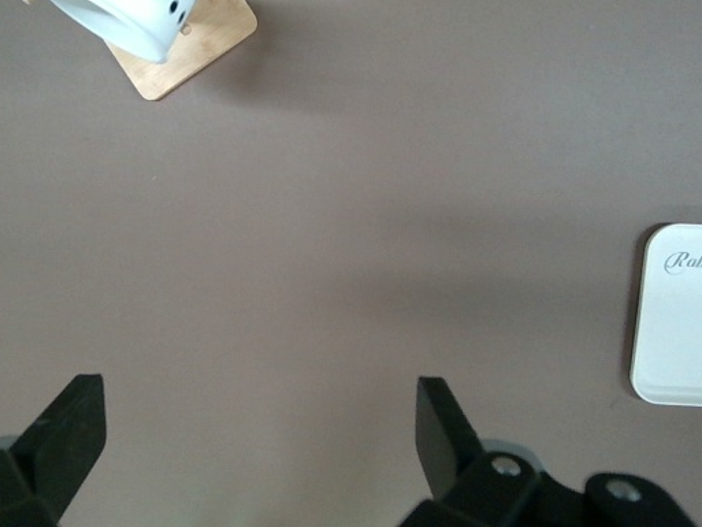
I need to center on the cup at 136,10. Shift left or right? Left, as far as I can tell.
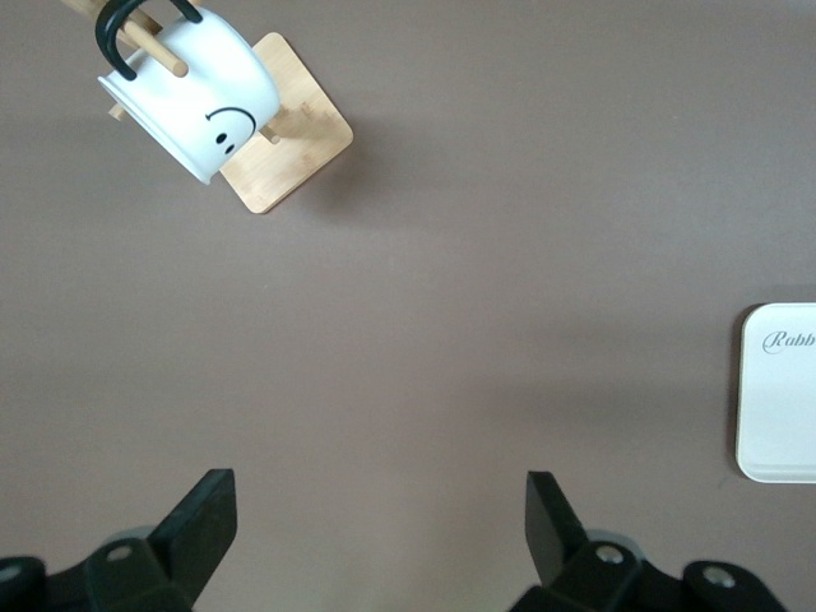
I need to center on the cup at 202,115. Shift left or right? Left, as far as I can tell.
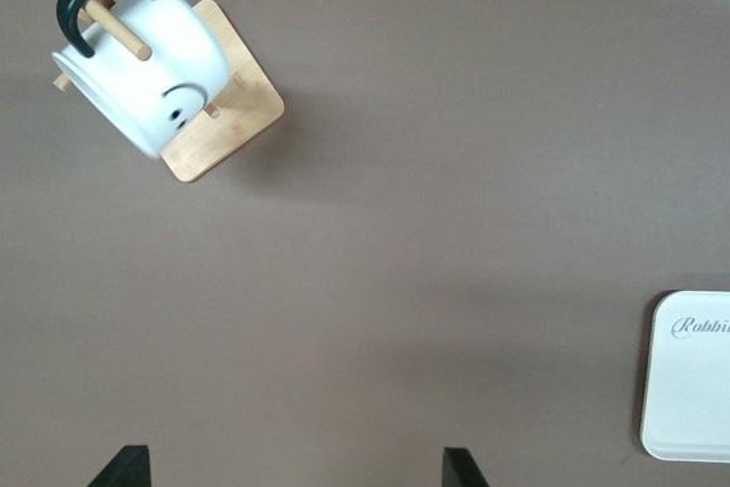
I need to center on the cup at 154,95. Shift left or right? Left, as far as I can tell.
